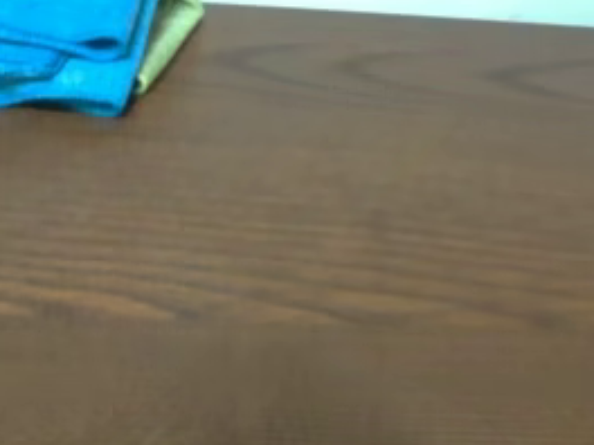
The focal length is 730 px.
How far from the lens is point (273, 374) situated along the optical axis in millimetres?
307

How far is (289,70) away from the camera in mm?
523

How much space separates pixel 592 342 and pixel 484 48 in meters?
0.31

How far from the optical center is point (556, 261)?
371mm

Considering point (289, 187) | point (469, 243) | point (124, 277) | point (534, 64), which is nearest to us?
point (124, 277)

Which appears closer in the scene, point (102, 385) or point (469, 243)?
point (102, 385)

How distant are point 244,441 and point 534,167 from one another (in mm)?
257

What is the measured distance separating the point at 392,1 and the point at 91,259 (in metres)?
0.38

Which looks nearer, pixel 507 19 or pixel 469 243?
pixel 469 243

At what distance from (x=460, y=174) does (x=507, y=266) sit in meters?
0.08

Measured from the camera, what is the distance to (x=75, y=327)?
0.32 meters

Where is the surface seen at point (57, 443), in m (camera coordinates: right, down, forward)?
(-0.089, 0.083, 0.277)

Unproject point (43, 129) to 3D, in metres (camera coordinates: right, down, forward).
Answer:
(-0.152, -0.056, 0.449)

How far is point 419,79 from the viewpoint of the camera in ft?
1.71

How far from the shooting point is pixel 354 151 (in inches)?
17.48

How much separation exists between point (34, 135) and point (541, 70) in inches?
14.14

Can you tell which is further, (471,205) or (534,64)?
(534,64)

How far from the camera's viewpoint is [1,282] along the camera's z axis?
0.34m

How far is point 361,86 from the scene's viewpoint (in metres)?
0.51

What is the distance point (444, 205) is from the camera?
0.40 metres

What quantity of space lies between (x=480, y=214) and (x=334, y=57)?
20.0cm

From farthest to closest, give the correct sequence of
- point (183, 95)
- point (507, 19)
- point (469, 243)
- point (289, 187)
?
1. point (507, 19)
2. point (183, 95)
3. point (289, 187)
4. point (469, 243)

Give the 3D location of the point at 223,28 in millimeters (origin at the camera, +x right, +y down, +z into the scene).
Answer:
(-56, -151, 573)
